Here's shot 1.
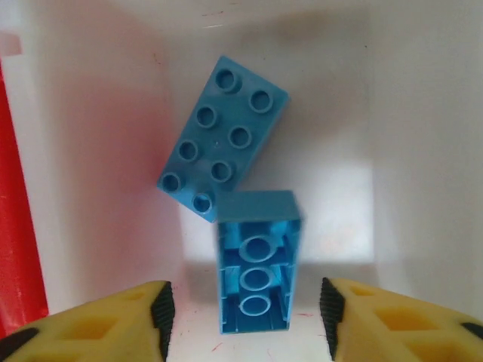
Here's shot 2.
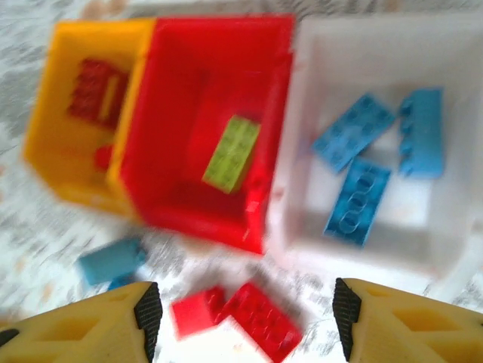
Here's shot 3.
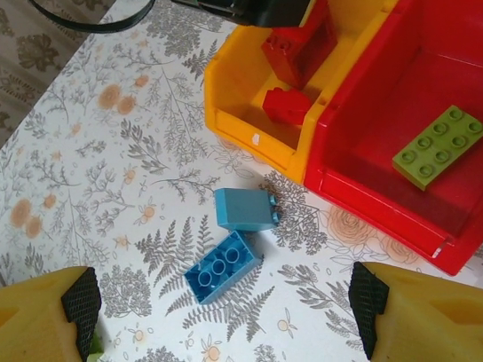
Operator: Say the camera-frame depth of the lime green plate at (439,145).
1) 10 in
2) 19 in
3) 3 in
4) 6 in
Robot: 1
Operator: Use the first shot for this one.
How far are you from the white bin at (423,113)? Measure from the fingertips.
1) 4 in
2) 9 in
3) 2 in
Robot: 1
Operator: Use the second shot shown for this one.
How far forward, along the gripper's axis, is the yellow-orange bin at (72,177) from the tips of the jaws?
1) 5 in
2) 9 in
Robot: 2
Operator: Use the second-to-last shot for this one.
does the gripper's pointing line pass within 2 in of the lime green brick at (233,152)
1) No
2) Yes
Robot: 2
